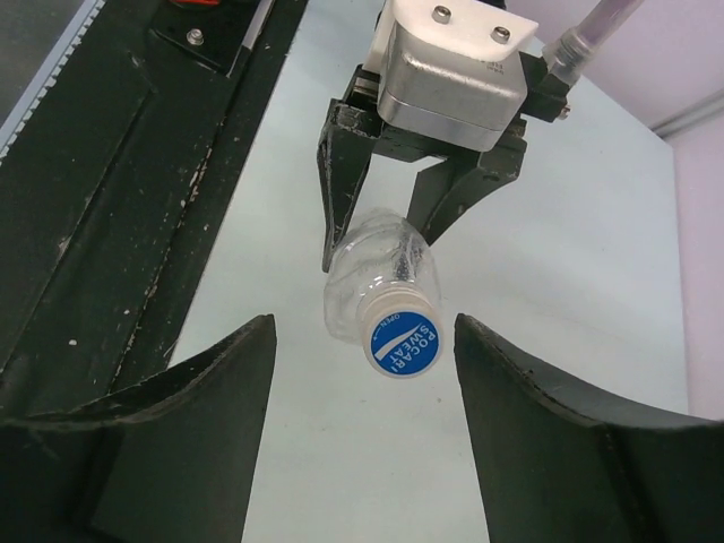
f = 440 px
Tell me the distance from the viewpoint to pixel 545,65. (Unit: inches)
5.6 in.
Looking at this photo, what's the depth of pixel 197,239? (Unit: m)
0.361 m.
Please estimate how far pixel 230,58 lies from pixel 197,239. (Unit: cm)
17.9 cm.
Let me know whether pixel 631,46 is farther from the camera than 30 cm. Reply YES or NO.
YES.
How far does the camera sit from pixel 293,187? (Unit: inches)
16.4 in.
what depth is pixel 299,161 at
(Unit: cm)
42.6 cm.
